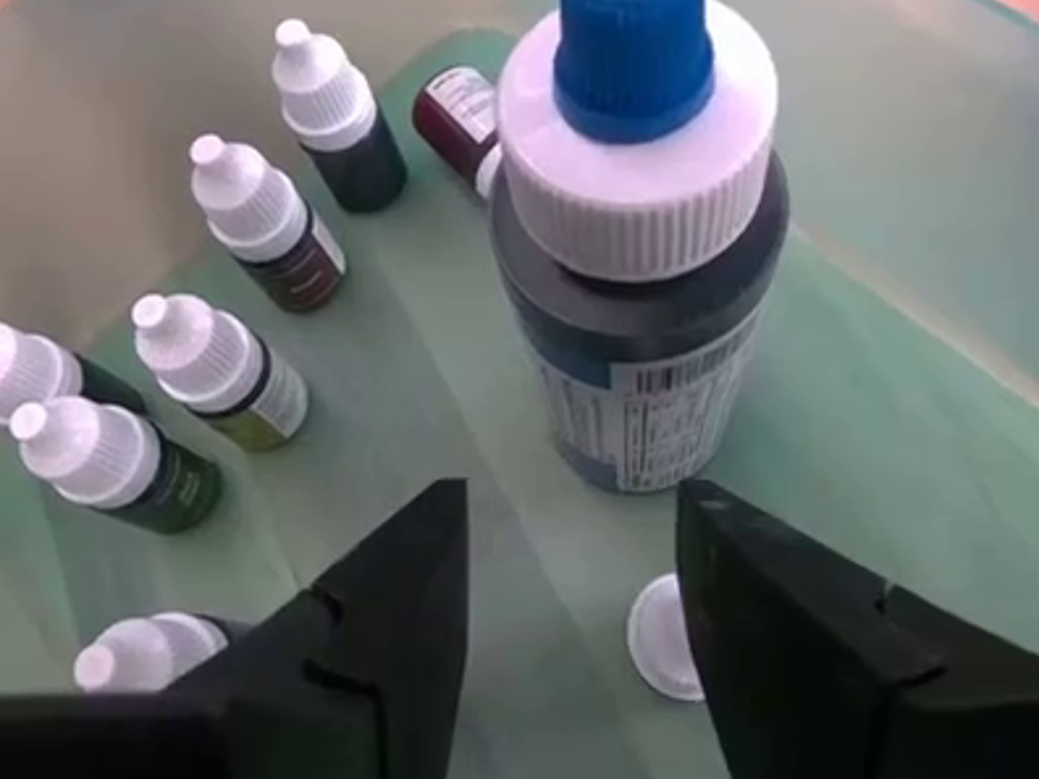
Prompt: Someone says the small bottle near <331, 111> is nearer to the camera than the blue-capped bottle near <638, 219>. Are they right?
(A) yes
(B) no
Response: (B) no

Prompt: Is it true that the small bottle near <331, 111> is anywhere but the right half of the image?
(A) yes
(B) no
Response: (A) yes

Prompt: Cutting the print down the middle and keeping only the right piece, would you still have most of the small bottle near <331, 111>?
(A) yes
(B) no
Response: (B) no

